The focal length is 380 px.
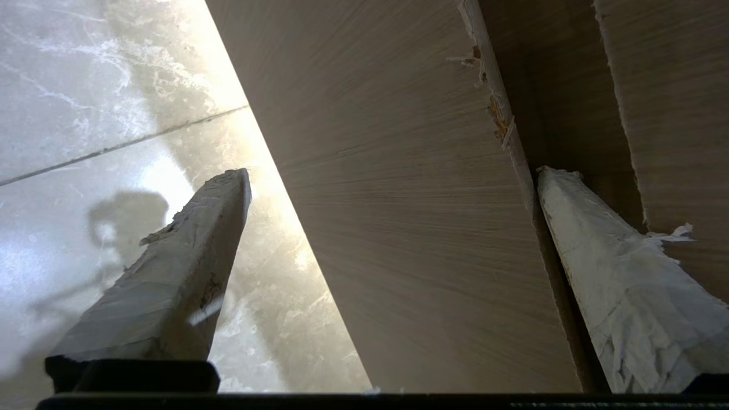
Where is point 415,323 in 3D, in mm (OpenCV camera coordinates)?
(30, 71, 223)

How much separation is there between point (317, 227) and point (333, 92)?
0.145m

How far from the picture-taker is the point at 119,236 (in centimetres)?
47.0

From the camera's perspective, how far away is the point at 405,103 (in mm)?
150

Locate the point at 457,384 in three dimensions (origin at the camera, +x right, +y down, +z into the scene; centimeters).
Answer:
(5.2, 10.1, 20.9)

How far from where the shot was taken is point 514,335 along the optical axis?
14.9cm

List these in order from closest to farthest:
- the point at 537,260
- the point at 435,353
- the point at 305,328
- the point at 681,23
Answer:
the point at 681,23 → the point at 537,260 → the point at 435,353 → the point at 305,328

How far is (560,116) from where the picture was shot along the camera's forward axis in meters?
0.110

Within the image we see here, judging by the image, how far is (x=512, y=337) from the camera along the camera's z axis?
150 mm

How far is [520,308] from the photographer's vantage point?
5.49 inches

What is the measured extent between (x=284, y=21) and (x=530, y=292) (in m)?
0.189

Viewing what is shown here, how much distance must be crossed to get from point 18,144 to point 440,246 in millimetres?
510

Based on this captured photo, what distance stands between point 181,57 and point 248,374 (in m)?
0.454

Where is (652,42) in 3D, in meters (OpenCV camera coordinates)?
(0.062, -0.035, 0.080)

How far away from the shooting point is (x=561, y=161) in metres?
0.117

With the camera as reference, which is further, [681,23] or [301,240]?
[301,240]

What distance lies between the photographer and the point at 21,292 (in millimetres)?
426

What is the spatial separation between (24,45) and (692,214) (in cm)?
60.9

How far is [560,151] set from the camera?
0.378ft

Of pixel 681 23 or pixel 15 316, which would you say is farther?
pixel 15 316

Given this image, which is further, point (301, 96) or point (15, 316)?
point (15, 316)

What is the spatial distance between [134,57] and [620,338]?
57.4cm

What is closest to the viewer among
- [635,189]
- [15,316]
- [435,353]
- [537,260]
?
[635,189]
